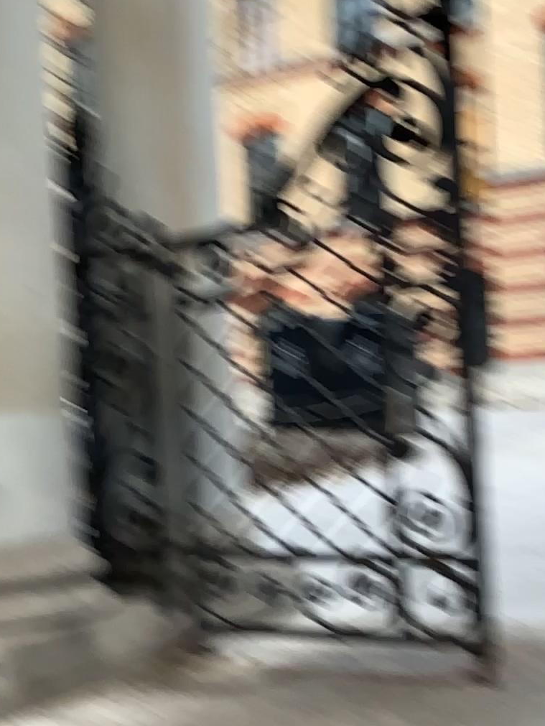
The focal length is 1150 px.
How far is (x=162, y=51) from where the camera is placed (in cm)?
339

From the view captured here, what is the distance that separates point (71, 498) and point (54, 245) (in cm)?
62

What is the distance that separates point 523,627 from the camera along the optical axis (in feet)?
9.88

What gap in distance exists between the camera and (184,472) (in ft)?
10.9

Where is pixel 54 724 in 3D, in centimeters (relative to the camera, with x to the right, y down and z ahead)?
(-45, 74, 234)

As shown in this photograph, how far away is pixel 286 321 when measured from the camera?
2.85 m

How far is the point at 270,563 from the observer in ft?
10.1

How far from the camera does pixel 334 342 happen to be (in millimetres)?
2781

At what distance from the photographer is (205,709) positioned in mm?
2394

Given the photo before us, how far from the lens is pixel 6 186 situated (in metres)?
2.76

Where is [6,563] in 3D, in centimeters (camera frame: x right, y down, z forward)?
(-61, 46, 265)

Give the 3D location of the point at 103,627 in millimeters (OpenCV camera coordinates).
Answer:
(-428, 671, 2895)

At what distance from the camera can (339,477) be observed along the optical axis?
2.78 meters

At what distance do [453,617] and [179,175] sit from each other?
4.95 ft
